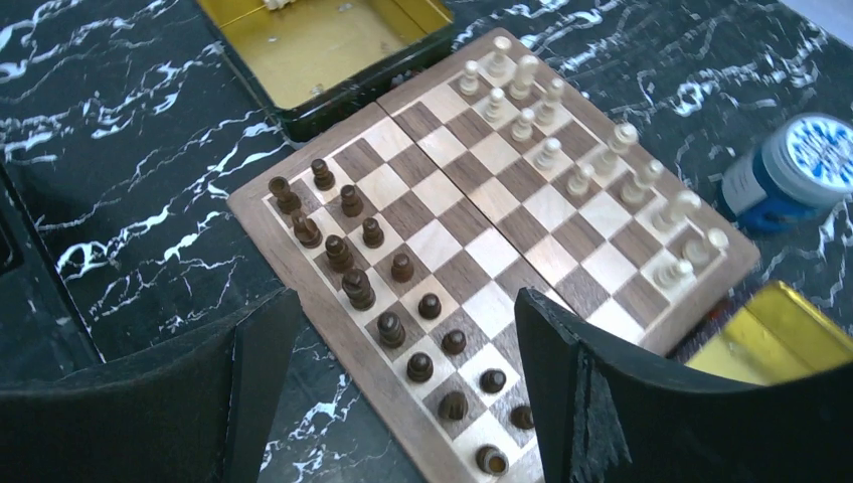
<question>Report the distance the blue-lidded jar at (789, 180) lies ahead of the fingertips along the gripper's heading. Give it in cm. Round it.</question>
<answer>approx. 14 centimetres</answer>
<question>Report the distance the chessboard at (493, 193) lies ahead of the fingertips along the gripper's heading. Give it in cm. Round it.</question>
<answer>approx. 16 centimetres</answer>
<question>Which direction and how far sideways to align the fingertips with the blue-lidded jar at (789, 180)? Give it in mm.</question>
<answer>right: 263 millimetres</answer>
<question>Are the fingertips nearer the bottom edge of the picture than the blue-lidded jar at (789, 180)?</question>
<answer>yes</answer>
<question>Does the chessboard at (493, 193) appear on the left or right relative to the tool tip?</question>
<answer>right</answer>
